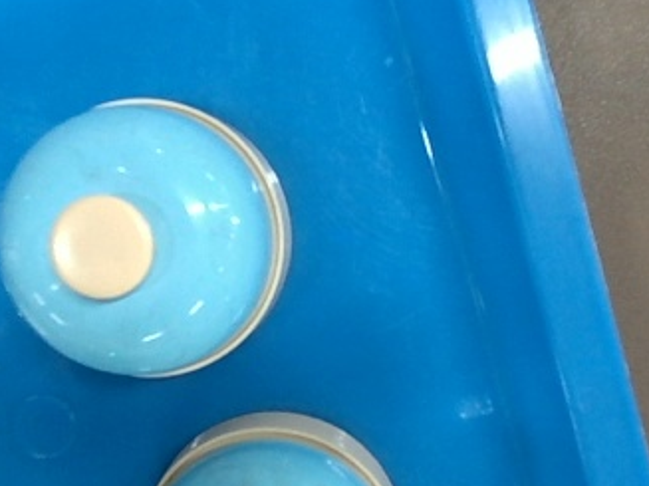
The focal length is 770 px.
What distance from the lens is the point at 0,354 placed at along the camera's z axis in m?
0.196

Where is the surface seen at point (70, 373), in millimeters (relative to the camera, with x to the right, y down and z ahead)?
(-64, 34, 196)

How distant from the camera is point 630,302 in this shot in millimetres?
189

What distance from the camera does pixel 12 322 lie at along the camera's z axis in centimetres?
19.6

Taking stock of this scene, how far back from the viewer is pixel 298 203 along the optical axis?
0.627ft

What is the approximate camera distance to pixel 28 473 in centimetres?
19.7

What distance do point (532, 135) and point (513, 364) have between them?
55mm

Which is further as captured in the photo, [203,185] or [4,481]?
[4,481]

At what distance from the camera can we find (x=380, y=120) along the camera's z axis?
188 millimetres

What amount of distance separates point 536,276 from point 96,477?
0.122m

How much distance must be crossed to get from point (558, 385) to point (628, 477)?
0.026m

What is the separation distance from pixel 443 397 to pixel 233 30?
103mm

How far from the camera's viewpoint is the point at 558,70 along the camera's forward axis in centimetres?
18.9

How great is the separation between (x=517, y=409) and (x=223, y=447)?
71mm

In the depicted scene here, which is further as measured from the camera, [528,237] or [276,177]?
[276,177]

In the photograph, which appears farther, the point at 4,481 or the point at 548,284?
the point at 4,481

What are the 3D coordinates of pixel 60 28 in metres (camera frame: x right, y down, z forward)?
(-0.063, -0.051, 0.192)

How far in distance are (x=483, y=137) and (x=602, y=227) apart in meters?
0.044

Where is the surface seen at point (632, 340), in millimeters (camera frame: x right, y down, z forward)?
(78, 25, 189)

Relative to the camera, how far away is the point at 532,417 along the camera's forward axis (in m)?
0.179

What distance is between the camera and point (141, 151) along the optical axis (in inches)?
6.22
